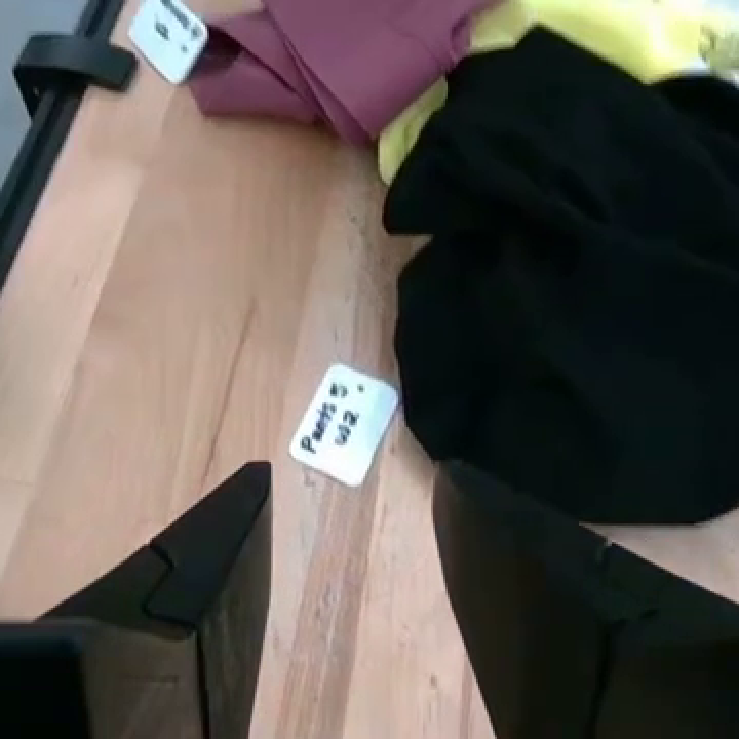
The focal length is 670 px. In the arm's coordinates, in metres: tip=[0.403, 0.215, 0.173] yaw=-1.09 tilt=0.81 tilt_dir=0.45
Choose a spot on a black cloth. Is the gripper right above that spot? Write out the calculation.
Black cloth: at (633, 288)
Going straight down, the gripper lands at: (296, 609)
Gap right in the image ≈ 0.112 m
Gap up in the image ≈ 0.095 m
Image right, in the arm's axes = (cos(yaw), sin(yaw)) = (cos(-1.09), sin(-1.09)) = (0.462, -0.887)
Image up, in the arm's axes = (-sin(yaw), cos(yaw)) = (0.887, 0.462)
Move = gap right · image right + gap up · image up = 0.112 · (0.462, -0.887) + 0.095 · (0.887, 0.462) = (0.136, -0.055) m
Goal = tip + move = (0.403, 0.215) + (0.136, -0.055) = (0.539, 0.160) m
Length of the move = √(0.136² + (-0.055)²) = 0.147 m
Lined up (within 0.02 m)? 0.147 ≥ 0.02, so no
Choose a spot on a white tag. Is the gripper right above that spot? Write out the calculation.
White tag: at (345, 425)
Going straight down, the gripper lands at: (296, 609)
Gap right in the image ≈ 0.022 m
Gap up in the image ≈ 0.077 m
Image right, in the arm's axes = (cos(yaw), sin(yaw)) = (cos(-1.09), sin(-1.09)) = (0.462, -0.887)
Image up, in the arm's axes = (-sin(yaw), cos(yaw)) = (0.887, 0.462)
Move = gap right · image right + gap up · image up = 0.022 · (0.462, -0.887) + 0.077 · (0.887, 0.462) = (0.078, 0.016) m
Goal = tip + move = (0.403, 0.215) + (0.078, 0.016) = (0.481, 0.231) m
Length of the move = √(0.078² + 0.016²) = 0.080 m
Lined up (within 0.02 m)? 0.080 ≥ 0.02, so no
